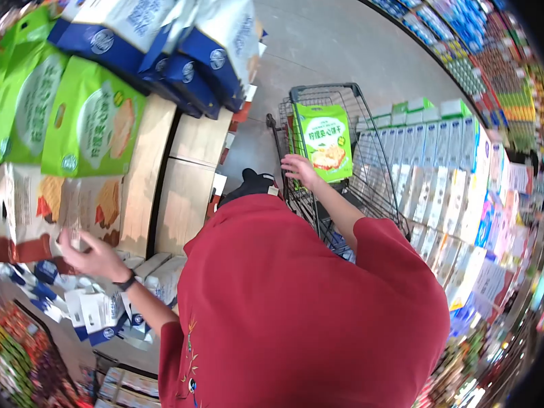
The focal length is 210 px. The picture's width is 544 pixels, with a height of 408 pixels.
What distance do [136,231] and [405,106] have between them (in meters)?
1.641

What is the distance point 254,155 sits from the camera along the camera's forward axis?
158.5cm

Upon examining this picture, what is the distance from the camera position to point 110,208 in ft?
1.790

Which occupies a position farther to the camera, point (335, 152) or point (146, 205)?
point (335, 152)

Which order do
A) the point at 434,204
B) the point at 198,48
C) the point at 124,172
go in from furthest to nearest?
the point at 434,204 → the point at 124,172 → the point at 198,48

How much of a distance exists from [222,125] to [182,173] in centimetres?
24.8

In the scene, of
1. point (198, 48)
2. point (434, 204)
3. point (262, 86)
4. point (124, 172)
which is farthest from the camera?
point (262, 86)

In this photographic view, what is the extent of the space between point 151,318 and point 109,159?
45.1 cm

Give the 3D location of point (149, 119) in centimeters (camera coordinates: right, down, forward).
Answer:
(-41.4, -29.4, 58.7)

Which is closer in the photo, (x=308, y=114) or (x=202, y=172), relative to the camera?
(x=202, y=172)

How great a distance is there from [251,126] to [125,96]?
1.195 meters

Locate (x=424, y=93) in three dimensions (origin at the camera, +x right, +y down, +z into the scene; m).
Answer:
(1.828, -1.255, 1.711)

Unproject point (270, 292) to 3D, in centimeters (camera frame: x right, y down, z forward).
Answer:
(0.0, 11.7, 26.2)

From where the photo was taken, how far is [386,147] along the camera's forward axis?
124.9 cm

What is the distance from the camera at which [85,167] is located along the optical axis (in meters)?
0.363

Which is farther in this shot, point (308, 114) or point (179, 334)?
point (308, 114)

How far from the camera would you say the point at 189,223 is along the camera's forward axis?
81.2 centimetres

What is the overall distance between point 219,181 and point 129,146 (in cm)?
38.2

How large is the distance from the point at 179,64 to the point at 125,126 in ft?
0.946

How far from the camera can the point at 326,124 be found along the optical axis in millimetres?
888

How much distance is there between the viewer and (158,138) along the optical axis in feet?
1.991

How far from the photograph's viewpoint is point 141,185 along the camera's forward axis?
0.619m

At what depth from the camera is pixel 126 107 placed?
459mm
